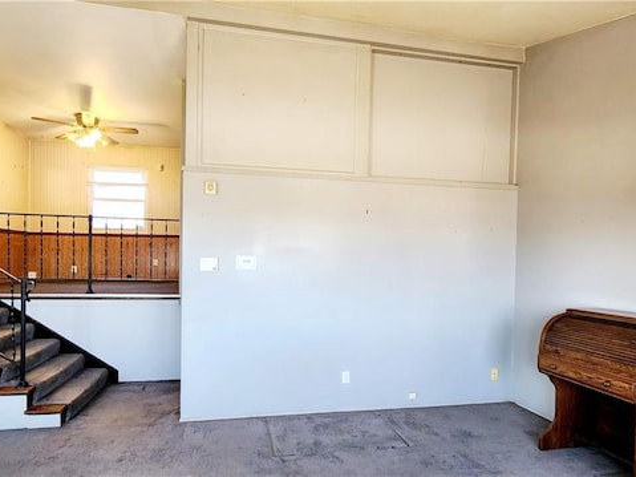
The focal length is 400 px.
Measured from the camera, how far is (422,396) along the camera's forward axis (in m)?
3.86

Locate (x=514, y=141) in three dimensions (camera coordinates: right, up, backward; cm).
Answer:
(197, 98, -413)

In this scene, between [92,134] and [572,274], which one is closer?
[572,274]

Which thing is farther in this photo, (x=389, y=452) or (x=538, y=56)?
(x=538, y=56)

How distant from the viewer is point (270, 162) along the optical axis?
11.5 ft

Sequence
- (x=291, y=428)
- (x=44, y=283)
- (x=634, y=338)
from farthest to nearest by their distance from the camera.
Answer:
(x=44, y=283) > (x=291, y=428) > (x=634, y=338)

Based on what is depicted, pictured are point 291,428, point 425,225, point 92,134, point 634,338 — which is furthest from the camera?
point 92,134

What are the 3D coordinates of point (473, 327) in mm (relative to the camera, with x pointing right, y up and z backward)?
(1512, -871, -4002)

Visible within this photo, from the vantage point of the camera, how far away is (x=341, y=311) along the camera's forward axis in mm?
3669

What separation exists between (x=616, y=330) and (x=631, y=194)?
111cm

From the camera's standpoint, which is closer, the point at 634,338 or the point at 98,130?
the point at 634,338

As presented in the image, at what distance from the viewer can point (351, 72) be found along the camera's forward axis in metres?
3.68

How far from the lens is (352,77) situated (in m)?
3.68

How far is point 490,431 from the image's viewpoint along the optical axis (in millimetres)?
3411

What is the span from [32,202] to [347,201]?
6.94 m

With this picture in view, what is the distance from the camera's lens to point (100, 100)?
5.22 meters

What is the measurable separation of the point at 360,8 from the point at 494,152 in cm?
191

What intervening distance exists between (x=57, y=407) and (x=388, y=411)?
2.87 meters

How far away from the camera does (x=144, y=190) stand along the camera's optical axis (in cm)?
805

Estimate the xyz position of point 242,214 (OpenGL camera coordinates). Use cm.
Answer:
(-66, 21, -342)

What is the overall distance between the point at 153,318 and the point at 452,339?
3201mm

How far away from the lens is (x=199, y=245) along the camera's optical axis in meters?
3.33

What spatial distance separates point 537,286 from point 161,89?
186 inches
